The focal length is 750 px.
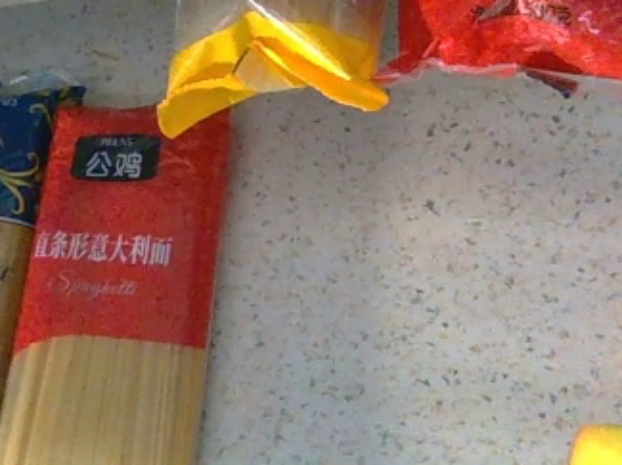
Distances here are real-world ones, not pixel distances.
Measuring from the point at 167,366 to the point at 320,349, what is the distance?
0.059 m

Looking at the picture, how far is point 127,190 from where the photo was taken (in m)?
0.302

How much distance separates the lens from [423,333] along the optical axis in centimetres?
28.7

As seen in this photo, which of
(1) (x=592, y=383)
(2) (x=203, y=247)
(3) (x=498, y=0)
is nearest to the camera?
(3) (x=498, y=0)

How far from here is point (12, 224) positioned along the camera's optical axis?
1.016 ft

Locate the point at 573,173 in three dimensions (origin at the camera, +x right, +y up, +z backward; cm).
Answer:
(9.8, 2.3, -29.0)

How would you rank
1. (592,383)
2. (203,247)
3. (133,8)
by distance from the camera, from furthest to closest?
1. (133,8)
2. (203,247)
3. (592,383)

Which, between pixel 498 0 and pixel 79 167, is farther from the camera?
pixel 79 167

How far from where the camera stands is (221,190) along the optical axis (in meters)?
0.306

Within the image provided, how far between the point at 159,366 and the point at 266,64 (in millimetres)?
120

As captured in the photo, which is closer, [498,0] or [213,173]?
[498,0]

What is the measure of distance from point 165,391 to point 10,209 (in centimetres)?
10.6

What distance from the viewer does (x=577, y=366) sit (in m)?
0.271

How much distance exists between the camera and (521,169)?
295 mm

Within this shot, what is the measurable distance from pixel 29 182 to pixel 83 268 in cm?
5.0

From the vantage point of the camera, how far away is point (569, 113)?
0.296 m

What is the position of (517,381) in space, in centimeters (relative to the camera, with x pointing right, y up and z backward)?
(7.2, -5.2, -27.5)

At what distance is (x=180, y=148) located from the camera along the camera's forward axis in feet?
0.991

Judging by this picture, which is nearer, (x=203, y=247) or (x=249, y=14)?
(x=249, y=14)

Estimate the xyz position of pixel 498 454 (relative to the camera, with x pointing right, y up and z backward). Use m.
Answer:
(0.064, -0.076, -0.270)

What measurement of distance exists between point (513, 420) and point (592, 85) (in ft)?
0.391

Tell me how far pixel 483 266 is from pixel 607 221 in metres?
0.047

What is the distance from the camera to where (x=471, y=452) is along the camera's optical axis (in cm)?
27.2
